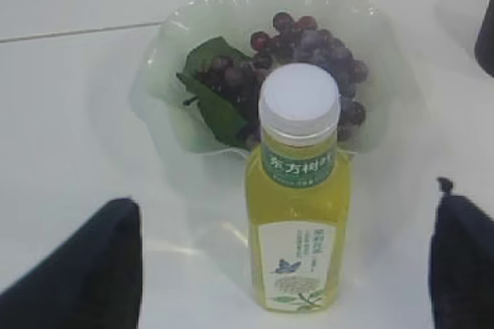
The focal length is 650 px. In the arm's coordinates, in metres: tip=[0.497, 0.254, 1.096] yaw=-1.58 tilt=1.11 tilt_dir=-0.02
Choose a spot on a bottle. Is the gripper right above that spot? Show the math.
Bottle: at (298, 188)
Going straight down, the gripper lands: below the picture
Error right in the picture ≈ 0.014 m
Error up in the picture ≈ 0.131 m
Picture right, in the arm's axes = (cos(yaw), sin(yaw)) = (cos(-1.58), sin(-1.58)) = (-0.009, -1.000)
Picture up, in the arm's axes = (-sin(yaw), cos(yaw)) = (1.000, -0.009)
Move = error right * picture right + error up * picture up = 0.014 * (-0.009, -1.000) + 0.131 * (1.000, -0.009) = (0.131, -0.015) m
Target = tip + move = (0.497, 0.254) + (0.131, -0.015) = (0.628, 0.239) m
Length of the move = sqrt(0.131^2 + (-0.015)^2) = 0.132 m
Lined up (within 0.02 m)? 0.132 >= 0.02, so no
